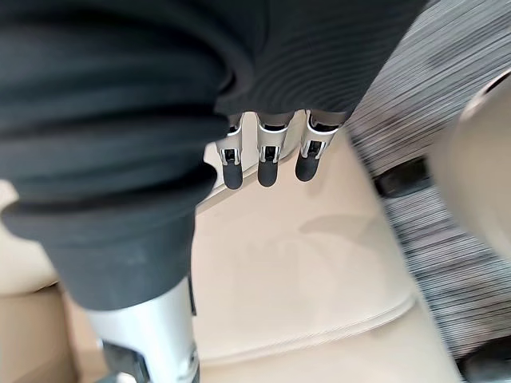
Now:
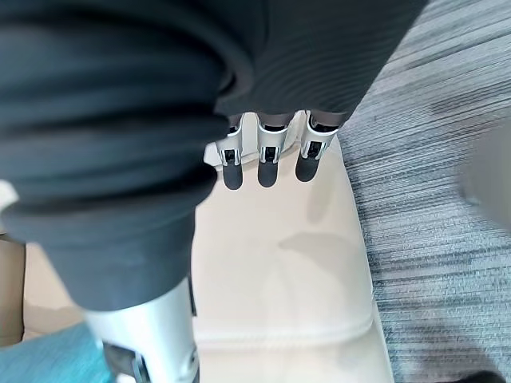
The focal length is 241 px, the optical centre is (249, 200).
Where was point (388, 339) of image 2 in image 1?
[431, 307]
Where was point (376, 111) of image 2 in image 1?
hidden
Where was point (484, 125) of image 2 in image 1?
[481, 73]
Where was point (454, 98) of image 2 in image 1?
[445, 53]
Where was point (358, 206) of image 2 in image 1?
[373, 181]
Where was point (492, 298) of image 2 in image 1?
out of view
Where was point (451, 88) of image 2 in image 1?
[440, 45]
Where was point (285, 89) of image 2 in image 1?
on the gripper
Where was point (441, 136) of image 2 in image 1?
[440, 93]
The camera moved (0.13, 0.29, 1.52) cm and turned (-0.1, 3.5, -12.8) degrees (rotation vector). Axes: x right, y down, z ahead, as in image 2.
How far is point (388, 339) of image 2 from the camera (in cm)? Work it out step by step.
In image 1: (431, 307)
Lens distortion: small
Corrected for the turn = (431, 307) rotated by (0.1, -3.5, 12.8) degrees = (382, 337)
Shift in x = 382 - 388 = -6 px, too small to triangulate
Depth by eye: about 51.0 cm
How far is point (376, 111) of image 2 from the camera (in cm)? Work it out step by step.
In image 1: hidden, so can't triangulate
Depth by eye: about 55.9 cm
